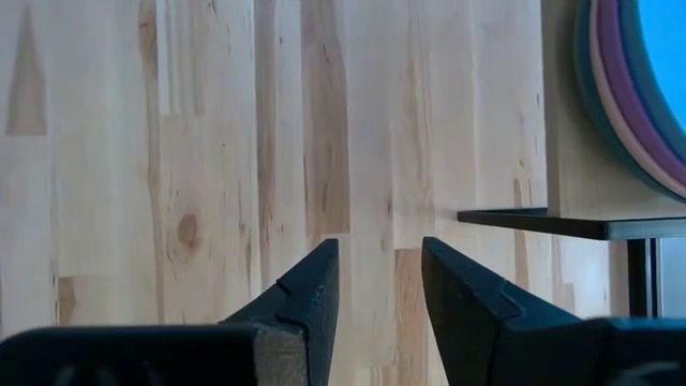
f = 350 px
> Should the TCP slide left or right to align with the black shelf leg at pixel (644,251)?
right
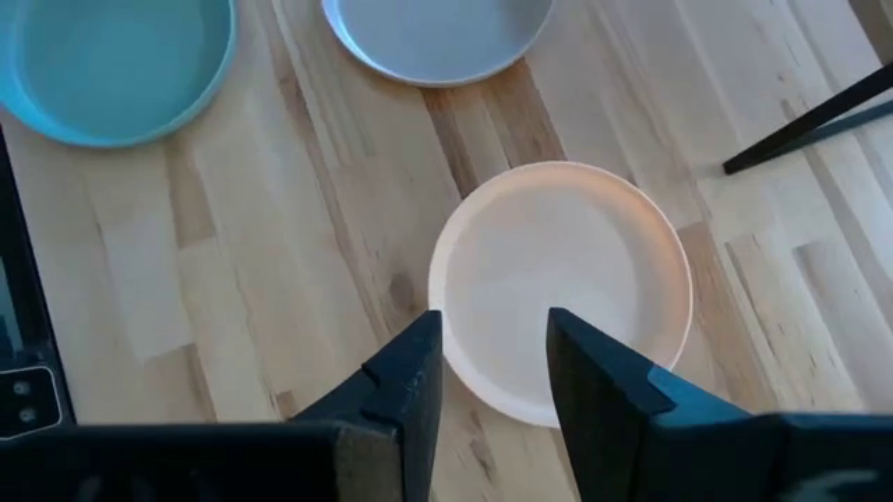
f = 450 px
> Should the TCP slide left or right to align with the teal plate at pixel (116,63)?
left
